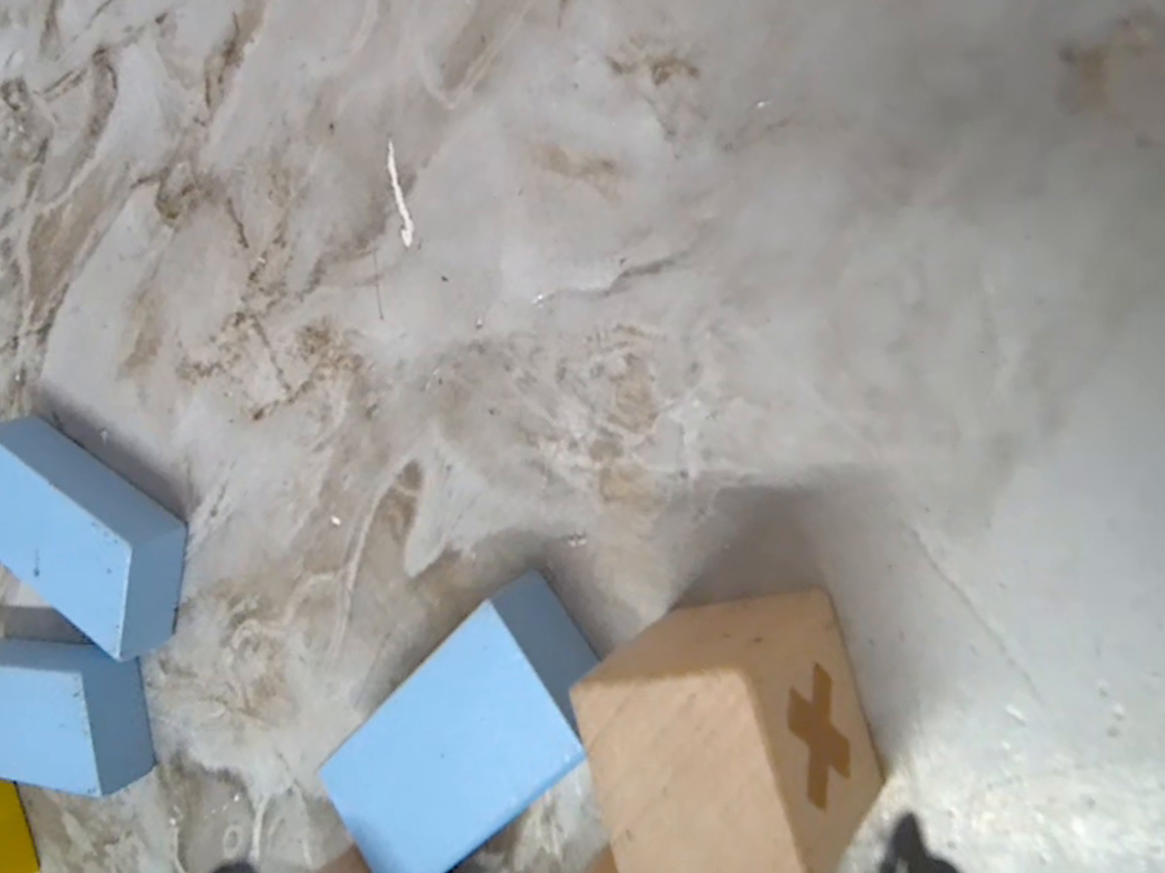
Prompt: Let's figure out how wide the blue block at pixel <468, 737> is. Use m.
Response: 0.029

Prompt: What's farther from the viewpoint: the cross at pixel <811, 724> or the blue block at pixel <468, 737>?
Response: blue block

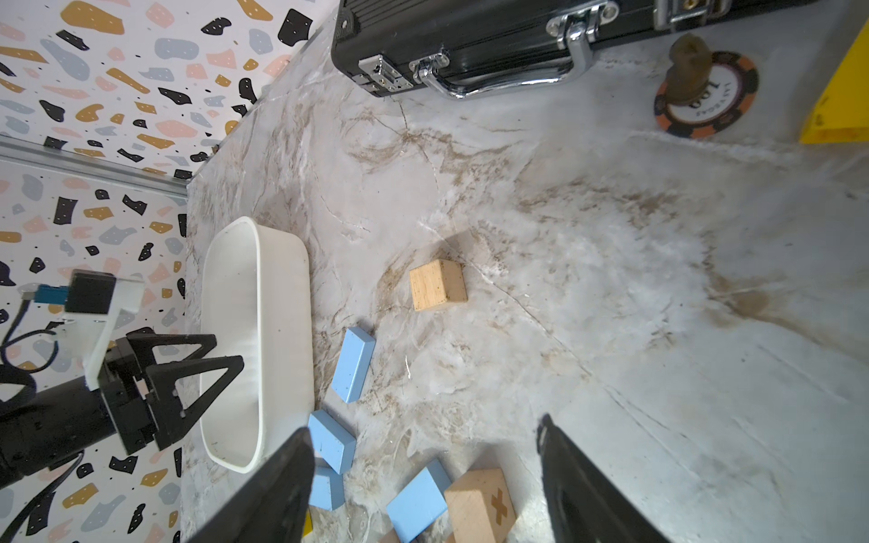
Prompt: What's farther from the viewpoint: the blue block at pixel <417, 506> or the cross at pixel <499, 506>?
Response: blue block

